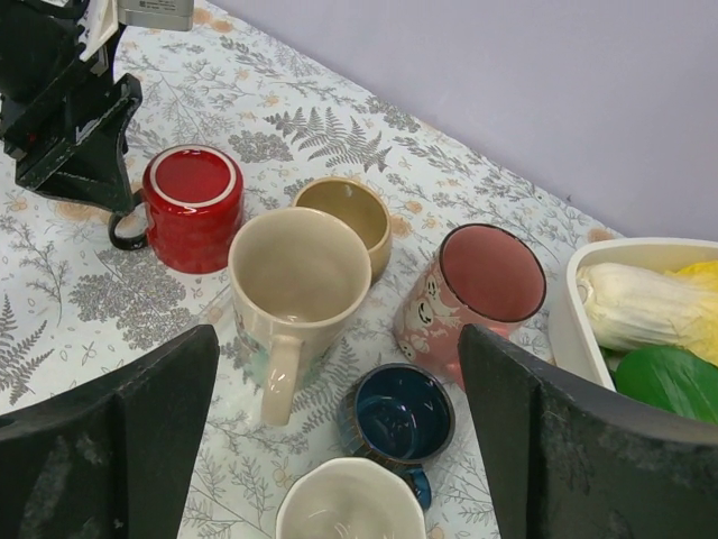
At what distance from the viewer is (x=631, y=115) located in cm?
51.3

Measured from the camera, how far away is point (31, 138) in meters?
0.30

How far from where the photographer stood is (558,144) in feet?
1.89

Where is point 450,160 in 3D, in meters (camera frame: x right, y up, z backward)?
(0.113, 0.136, -0.609)

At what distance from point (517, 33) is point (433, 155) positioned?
6.28 inches

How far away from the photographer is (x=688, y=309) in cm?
43.4

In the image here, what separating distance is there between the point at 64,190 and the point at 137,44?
370 millimetres

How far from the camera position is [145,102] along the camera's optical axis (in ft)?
1.81

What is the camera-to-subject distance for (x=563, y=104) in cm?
54.2

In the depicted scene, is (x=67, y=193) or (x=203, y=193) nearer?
(x=67, y=193)

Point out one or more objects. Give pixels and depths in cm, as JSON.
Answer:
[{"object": "pink mug", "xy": [482, 275], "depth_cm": 39.0}, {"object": "cream mug", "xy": [297, 270], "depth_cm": 36.7}]

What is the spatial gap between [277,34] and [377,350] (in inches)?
18.92

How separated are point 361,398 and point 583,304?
0.708 feet

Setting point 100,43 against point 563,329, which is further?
point 563,329

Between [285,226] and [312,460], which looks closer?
[285,226]

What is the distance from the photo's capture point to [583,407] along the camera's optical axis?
0.08m

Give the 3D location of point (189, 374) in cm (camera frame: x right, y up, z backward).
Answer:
(-4.3, -2.7, -12.1)

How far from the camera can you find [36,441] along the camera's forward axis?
0.06 metres
